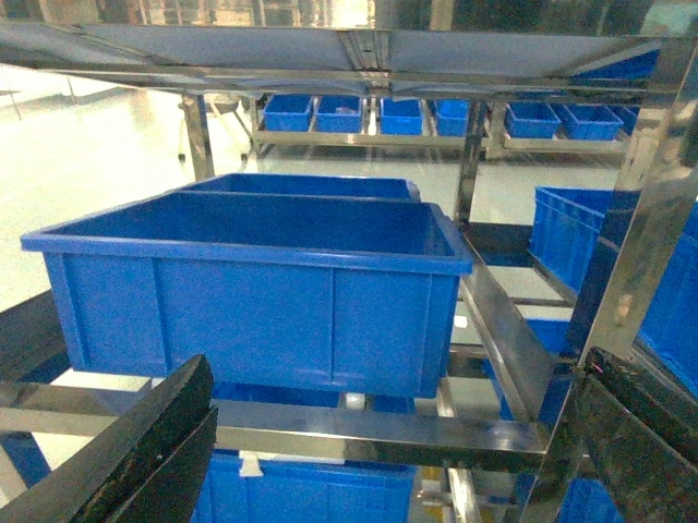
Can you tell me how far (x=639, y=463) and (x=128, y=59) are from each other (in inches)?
22.71

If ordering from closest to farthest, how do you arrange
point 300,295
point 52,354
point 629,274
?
point 629,274 < point 300,295 < point 52,354

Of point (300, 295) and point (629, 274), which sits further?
point (300, 295)

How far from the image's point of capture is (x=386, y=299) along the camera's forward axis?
0.454 meters

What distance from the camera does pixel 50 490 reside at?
0.217ft

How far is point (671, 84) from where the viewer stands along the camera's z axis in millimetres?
273

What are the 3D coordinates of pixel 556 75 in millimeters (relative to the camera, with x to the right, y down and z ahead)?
(225, -222, 496)

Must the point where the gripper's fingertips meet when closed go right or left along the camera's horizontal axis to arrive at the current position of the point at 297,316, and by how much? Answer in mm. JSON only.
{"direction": "left", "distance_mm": 74}

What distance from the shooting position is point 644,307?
34.4 cm

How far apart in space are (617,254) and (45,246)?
0.540m

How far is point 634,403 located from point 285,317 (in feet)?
1.358

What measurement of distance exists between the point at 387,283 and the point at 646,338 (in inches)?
15.77

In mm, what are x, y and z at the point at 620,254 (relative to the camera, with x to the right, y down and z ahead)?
(193, -13, 323)

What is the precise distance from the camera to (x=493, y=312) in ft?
2.385

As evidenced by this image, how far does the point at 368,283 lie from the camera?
0.450 metres

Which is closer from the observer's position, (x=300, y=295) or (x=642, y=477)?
(x=642, y=477)

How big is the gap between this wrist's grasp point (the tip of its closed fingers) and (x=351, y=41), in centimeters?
32.0

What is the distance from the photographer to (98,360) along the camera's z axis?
1.694 ft

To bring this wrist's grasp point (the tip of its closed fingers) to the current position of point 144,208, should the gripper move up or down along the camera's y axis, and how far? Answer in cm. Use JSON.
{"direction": "up", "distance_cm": 12.2}

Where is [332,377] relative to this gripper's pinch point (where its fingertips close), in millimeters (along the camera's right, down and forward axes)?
(-38, 97, 394)

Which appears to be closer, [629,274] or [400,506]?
[629,274]

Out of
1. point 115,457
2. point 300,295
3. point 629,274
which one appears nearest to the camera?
point 115,457

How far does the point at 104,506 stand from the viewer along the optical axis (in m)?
0.068

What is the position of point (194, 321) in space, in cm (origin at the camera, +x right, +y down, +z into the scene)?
(-18.1, 5.6, 48.7)

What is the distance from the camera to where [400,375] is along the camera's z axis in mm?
487

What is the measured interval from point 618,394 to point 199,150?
3.641 ft

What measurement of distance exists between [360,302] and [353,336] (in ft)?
0.136
